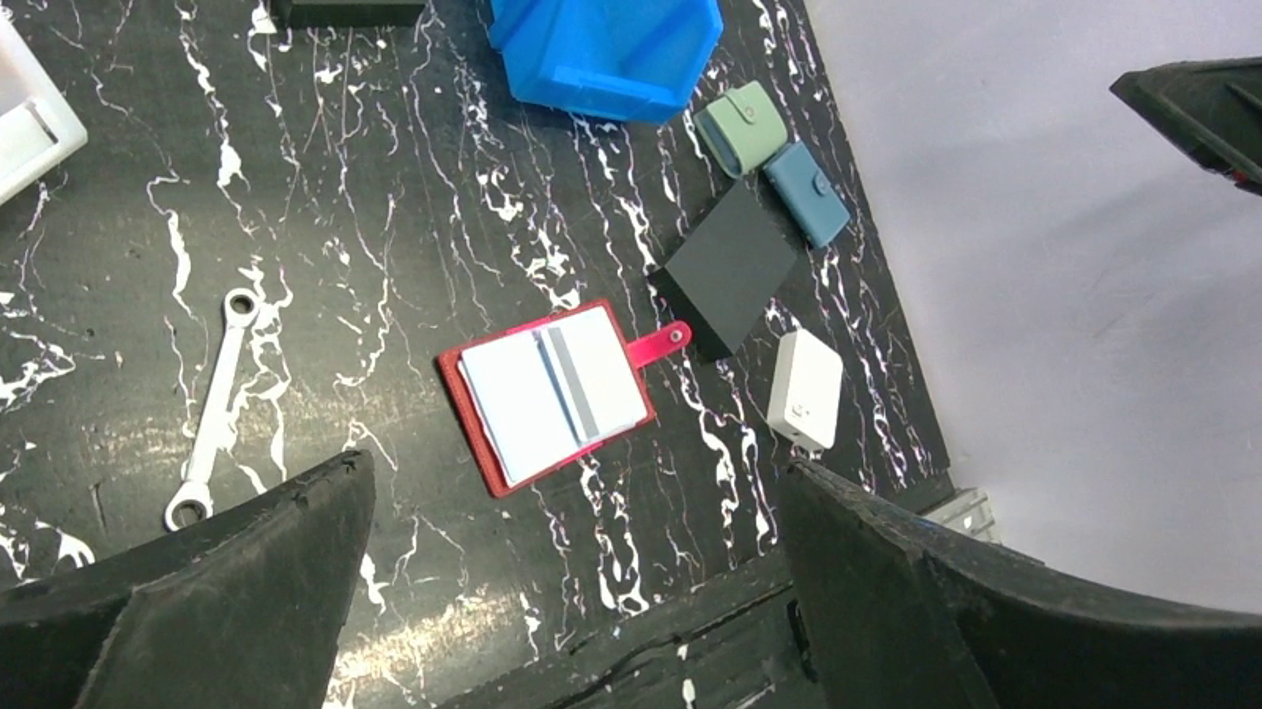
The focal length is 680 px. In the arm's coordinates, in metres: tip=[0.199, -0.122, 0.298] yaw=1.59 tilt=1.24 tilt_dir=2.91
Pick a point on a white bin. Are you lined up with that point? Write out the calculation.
White bin: at (8, 129)
Spot straight below the gripper: (274, 537)
Offset right in the picture ≈ -0.146 m
Offset up in the picture ≈ 0.176 m
Picture right, in the arm's axes = (cos(yaw), sin(yaw)) = (cos(1.59), sin(1.59)) = (-0.019, 1.000)
Picture up, in the arm's axes = (-sin(yaw), cos(yaw)) = (-1.000, -0.019)
Move = offset right · picture right + offset up · picture up = -0.146 · (-0.019, 1.000) + 0.176 · (-1.000, -0.019) = (-0.173, -0.149) m
Goal = tip + move = (0.199, -0.122) + (-0.173, -0.149) = (0.026, -0.271) m
Length of the move = √((-0.173)² + (-0.149)²) = 0.228 m
Lined up (within 0.02 m)? 0.228 ≥ 0.02, so no
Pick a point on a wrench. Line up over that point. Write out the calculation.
Wrench: at (240, 303)
Spot straight below the gripper: (274, 537)
Offset right in the picture ≈ -0.033 m
Offset up in the picture ≈ 0.132 m
Picture right, in the arm's axes = (cos(yaw), sin(yaw)) = (cos(1.59), sin(1.59)) = (-0.019, 1.000)
Picture up, in the arm's axes = (-sin(yaw), cos(yaw)) = (-1.000, -0.019)
Move = offset right · picture right + offset up · picture up = -0.033 · (-0.019, 1.000) + 0.132 · (-1.000, -0.019) = (-0.131, -0.036) m
Goal = tip + move = (0.199, -0.122) + (-0.131, -0.036) = (0.068, -0.158) m
Length of the move = √((-0.131)² + (-0.036)²) = 0.136 m
Lined up before moving (within 0.02 m)? 0.136 ≥ 0.02, so no
